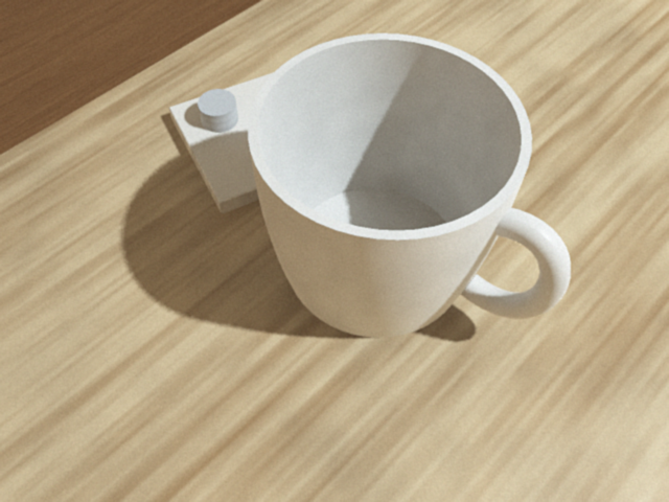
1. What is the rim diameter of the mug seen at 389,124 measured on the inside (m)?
Approx. 0.09 metres.
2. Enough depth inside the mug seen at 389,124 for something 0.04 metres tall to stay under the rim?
Yes.
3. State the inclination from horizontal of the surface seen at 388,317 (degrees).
Approx. 82 degrees.
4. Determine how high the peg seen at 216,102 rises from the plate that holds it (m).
Approx. 0.01 metres.
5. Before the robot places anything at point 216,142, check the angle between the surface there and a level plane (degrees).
Approx. 0 degrees.
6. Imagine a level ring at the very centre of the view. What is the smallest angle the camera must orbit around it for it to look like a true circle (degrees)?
Approx. 34 degrees.
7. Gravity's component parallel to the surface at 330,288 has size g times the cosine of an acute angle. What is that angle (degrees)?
Approx. 6 degrees.
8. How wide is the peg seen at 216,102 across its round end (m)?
Approx. 0.02 metres.
